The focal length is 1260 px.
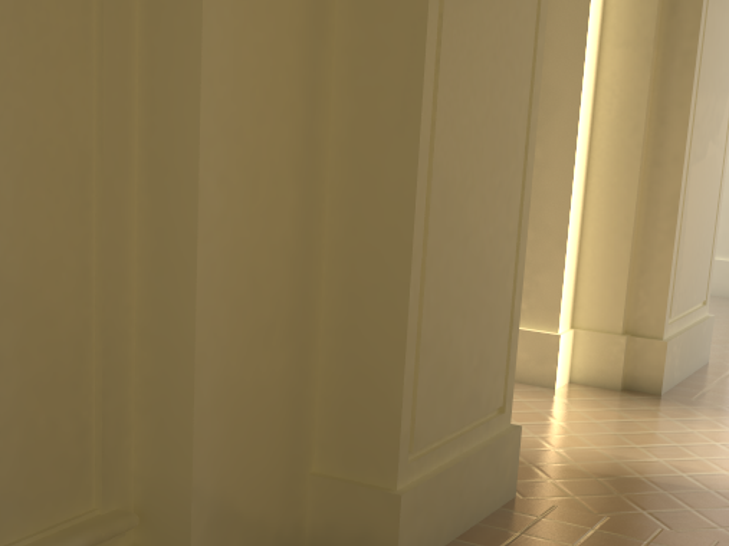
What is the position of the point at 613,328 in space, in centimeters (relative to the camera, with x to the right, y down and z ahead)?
(193, 44, 980)

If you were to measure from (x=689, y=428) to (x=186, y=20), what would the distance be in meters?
5.31

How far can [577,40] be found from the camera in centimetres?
940

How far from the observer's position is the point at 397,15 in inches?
218

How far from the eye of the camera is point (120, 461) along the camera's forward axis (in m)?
5.16

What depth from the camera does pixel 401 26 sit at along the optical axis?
5537 millimetres

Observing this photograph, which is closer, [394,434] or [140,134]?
[140,134]

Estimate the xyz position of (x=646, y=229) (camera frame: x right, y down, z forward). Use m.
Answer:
(2.15, -0.32, 9.71)

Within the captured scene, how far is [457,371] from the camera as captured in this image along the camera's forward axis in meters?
6.26

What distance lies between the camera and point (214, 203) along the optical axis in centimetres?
503

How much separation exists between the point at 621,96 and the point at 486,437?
3.82m

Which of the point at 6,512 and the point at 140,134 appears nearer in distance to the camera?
the point at 6,512

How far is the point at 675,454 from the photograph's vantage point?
8.12 metres

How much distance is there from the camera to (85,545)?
4880 millimetres

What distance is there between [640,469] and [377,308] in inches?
111

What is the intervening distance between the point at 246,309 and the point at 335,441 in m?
0.96

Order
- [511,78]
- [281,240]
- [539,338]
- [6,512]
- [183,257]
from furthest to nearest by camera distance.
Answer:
[539,338] > [511,78] > [281,240] > [183,257] > [6,512]

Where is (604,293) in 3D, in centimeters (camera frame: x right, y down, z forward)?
(186, 17, 981)

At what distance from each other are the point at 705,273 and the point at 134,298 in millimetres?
6682

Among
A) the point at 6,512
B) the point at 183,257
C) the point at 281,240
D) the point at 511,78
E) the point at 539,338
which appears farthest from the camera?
the point at 539,338

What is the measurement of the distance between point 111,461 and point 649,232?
570 cm

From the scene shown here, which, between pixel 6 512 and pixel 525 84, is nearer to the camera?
pixel 6 512

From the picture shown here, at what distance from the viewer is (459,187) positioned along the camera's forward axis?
19.6 ft
